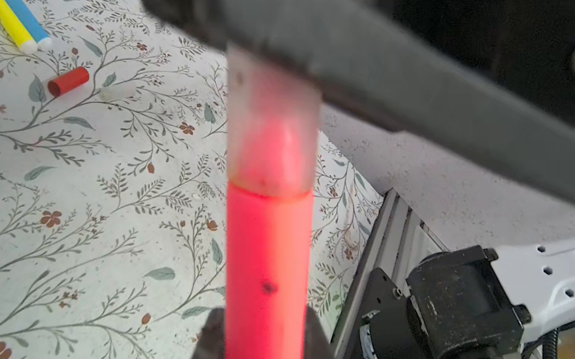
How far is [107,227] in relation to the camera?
304 millimetres

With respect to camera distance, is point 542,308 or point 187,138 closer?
point 542,308

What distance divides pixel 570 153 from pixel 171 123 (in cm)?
39.6

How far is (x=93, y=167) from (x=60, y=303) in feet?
0.361

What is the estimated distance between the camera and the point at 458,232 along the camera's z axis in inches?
26.58

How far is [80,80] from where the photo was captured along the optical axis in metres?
0.344

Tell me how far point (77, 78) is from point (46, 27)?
0.084m

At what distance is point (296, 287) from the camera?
0.232 ft

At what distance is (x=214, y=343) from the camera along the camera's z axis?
8.3cm

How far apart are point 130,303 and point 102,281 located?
26mm

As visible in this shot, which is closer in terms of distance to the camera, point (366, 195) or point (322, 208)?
point (322, 208)

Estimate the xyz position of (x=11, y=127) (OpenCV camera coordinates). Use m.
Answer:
(-0.228, -0.041, 0.289)

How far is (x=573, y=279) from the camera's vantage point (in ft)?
1.053

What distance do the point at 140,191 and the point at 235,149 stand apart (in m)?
0.308

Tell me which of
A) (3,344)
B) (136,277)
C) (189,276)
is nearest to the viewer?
(3,344)

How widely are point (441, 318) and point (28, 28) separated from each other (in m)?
0.449

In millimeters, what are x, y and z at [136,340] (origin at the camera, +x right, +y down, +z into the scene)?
(-108, 104, 278)

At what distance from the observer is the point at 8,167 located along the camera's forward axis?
0.274 metres

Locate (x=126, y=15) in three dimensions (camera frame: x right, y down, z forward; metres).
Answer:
(-0.218, -0.207, 0.461)

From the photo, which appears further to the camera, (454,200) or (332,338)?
(454,200)

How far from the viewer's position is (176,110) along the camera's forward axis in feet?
1.411

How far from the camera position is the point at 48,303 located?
252mm

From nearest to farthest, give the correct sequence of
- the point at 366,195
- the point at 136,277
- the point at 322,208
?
1. the point at 136,277
2. the point at 322,208
3. the point at 366,195
